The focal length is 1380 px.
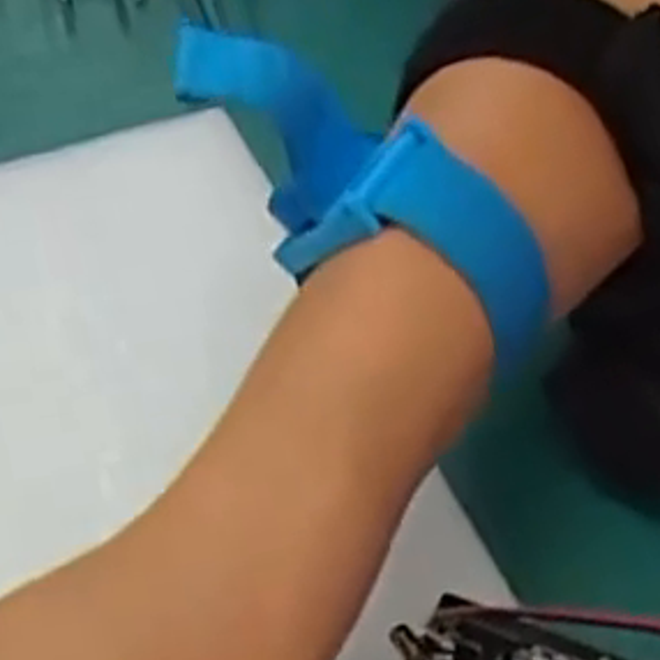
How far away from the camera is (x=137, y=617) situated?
0.183 metres

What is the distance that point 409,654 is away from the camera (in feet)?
0.820

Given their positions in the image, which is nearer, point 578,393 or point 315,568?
point 315,568

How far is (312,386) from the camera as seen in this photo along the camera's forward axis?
20.5cm

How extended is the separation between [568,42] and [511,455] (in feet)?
0.268

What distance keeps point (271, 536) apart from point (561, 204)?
0.298 feet

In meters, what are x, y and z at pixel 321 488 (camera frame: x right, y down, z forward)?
(-0.001, 0.022, 0.195)

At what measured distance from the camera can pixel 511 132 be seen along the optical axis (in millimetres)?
246

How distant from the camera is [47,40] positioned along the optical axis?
425 mm

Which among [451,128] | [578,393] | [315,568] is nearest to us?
[315,568]

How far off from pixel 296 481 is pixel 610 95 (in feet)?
0.328

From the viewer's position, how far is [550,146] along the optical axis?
0.246 meters

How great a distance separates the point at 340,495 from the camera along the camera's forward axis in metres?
0.196

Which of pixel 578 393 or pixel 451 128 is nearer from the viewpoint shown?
pixel 451 128

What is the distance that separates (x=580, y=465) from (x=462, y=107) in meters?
0.077

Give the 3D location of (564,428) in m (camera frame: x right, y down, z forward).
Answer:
(0.047, 0.019, 0.277)

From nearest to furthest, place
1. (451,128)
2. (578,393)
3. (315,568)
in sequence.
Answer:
(315,568)
(451,128)
(578,393)

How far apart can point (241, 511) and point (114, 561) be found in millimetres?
19

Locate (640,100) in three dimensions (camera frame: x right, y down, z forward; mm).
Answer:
(57, -42, 251)

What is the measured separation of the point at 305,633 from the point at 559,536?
0.105 meters

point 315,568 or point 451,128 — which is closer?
point 315,568

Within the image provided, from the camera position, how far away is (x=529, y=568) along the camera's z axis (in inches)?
10.90

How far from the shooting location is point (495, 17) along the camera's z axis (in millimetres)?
261
